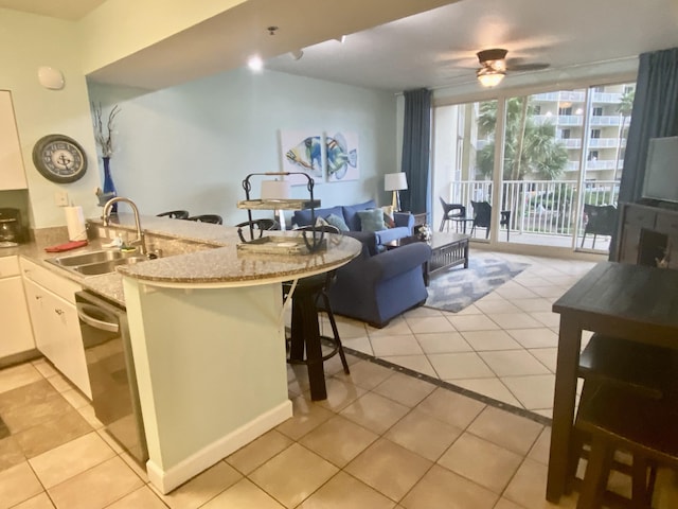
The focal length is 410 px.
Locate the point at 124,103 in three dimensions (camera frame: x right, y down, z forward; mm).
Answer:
(-1955, -1376, 3756)

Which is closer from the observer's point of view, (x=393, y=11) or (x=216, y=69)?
(x=393, y=11)

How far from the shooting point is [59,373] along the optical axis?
9.34ft

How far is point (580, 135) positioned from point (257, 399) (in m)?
5.70

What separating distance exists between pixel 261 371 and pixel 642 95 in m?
5.24

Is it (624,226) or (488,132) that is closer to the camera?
(624,226)

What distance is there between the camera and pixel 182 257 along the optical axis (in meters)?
1.85

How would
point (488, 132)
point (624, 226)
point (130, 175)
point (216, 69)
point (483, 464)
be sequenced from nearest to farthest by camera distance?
1. point (483, 464)
2. point (216, 69)
3. point (130, 175)
4. point (624, 226)
5. point (488, 132)

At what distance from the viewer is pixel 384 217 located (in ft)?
18.9

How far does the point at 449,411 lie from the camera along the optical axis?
7.59 ft

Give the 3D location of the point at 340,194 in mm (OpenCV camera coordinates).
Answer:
(24, -900, 6199)

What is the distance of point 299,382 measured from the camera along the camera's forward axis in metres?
2.68

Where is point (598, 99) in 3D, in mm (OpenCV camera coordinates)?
(3451, -2068, 5492)

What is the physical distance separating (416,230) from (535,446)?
335 cm

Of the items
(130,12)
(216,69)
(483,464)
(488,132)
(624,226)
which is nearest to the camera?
(483,464)

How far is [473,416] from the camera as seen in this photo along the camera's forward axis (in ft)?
7.45

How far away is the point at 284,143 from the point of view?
17.4 ft

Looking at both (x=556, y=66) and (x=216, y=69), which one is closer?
(x=216, y=69)

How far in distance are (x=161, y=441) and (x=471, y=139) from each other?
657cm

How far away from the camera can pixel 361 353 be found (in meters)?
3.03

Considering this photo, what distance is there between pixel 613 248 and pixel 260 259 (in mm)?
4867

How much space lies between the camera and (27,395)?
8.55 feet

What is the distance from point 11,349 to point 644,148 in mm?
6406
